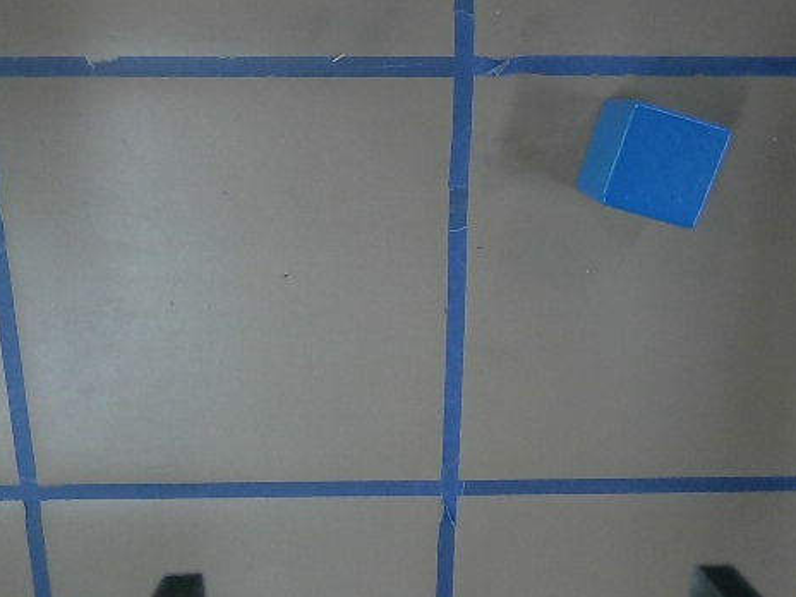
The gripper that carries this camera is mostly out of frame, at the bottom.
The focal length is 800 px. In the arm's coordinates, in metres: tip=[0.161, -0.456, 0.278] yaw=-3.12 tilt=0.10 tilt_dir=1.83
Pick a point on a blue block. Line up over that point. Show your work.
Blue block: pixel (652, 162)
Where the gripper would land: (394, 297)
Gap right in the picture ≈ 0.120 m
Gap up in the picture ≈ 0.072 m
Picture right, in the arm's axes = (cos(yaw), sin(yaw)) = (cos(-3.12), sin(-3.12)) = (-1.000, -0.022)
Picture up, in the arm's axes = (-sin(yaw), cos(yaw)) = (0.022, -1.000)
Move = gap right × picture right + gap up × picture up = 0.120 × (-1.000, -0.022) + 0.072 × (0.022, -1.000) = (-0.118, -0.075) m
Goal = tip + move = (0.161, -0.456) + (-0.118, -0.075) = (0.043, -0.531) m
Length of the move = √((-0.118)² + (-0.075)²) = 0.140 m
Lined up before moving (within 0.02 m)? 0.140 ≥ 0.02, so no
